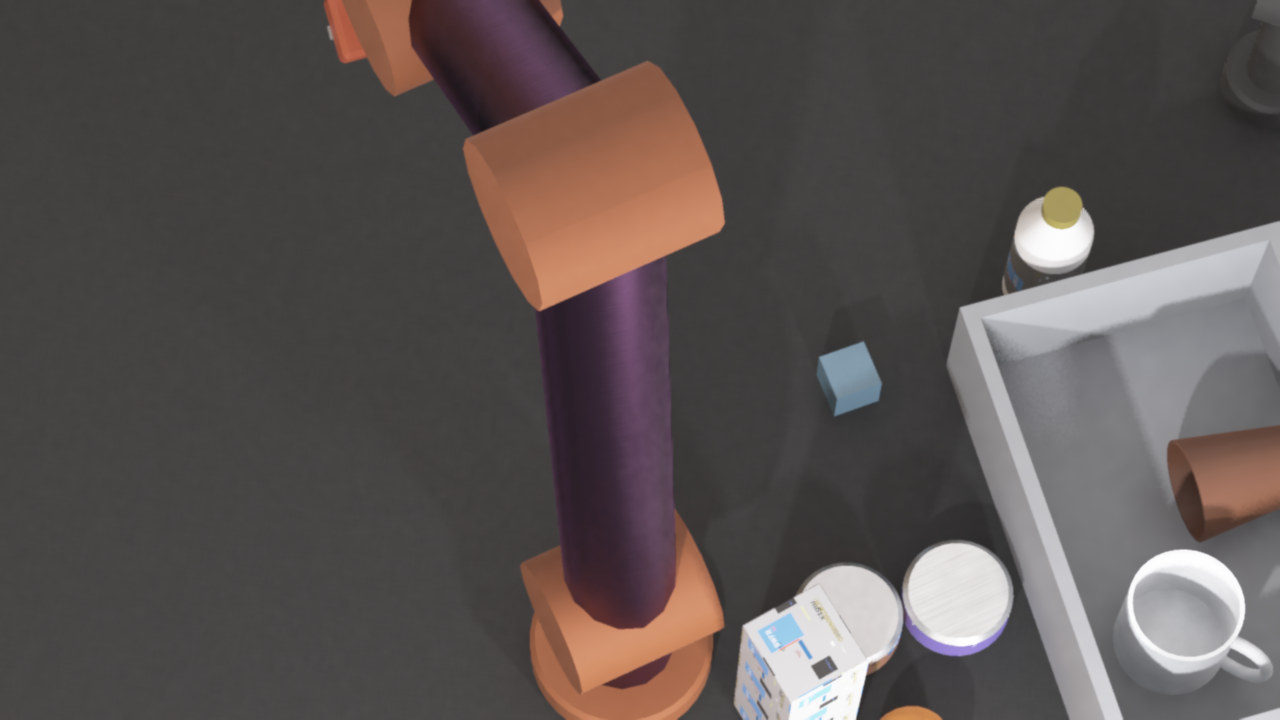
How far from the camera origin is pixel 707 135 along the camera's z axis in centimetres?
294.3

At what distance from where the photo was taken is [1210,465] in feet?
9.029

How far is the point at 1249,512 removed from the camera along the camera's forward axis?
276.6 centimetres

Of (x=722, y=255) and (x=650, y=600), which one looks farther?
(x=722, y=255)

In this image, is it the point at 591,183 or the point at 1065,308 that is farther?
the point at 1065,308

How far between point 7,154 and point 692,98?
560mm

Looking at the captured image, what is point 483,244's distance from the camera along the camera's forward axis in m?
2.906

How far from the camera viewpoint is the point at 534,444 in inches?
111.90

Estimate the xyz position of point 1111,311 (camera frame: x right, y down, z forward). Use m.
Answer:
(0.370, -0.038, 2.828)

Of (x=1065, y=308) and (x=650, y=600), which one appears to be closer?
(x=650, y=600)

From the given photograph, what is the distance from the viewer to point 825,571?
9.082 ft

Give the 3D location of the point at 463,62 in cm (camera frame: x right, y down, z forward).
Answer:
(-10.5, -17.7, 214.9)

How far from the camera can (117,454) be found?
2836 millimetres

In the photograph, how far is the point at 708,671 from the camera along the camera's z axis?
2758mm

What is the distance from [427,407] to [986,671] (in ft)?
1.593

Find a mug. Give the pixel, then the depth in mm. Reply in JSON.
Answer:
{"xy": [1183, 625], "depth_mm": 2784}

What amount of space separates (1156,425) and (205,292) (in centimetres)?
76.4

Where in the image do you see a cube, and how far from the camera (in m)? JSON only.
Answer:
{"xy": [849, 378], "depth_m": 2.825}

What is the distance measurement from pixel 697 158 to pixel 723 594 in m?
0.822
